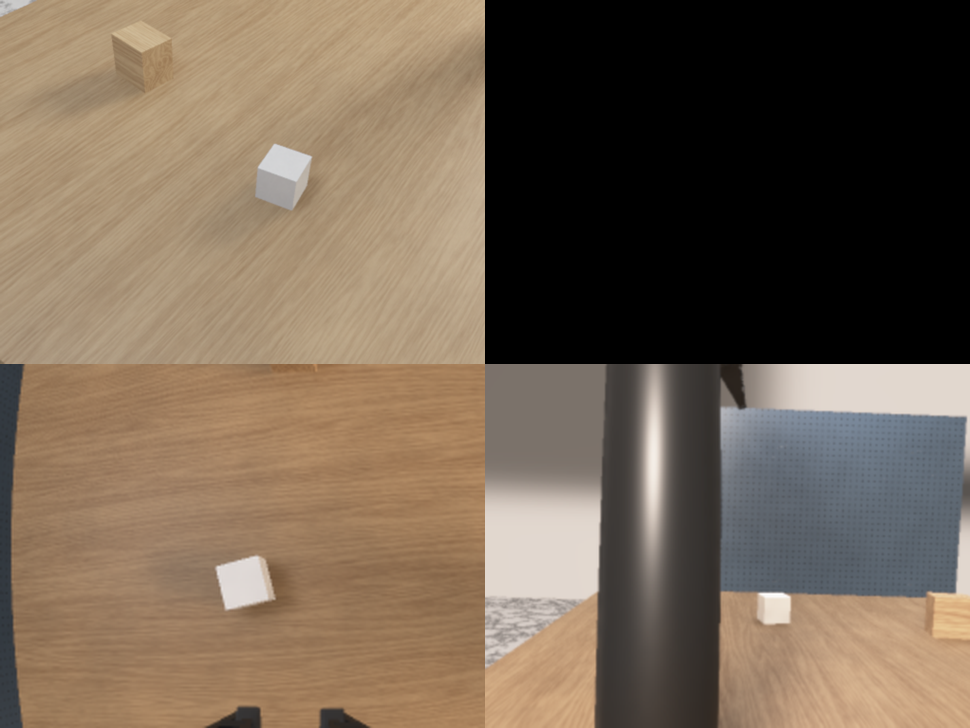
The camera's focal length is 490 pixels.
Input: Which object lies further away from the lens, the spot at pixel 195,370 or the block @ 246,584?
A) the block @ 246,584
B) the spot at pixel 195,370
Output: B
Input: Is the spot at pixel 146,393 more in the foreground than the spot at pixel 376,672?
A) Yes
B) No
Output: B
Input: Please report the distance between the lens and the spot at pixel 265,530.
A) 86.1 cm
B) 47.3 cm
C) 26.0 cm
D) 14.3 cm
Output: B
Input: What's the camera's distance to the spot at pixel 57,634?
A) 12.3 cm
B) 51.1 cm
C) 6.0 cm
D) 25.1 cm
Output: B
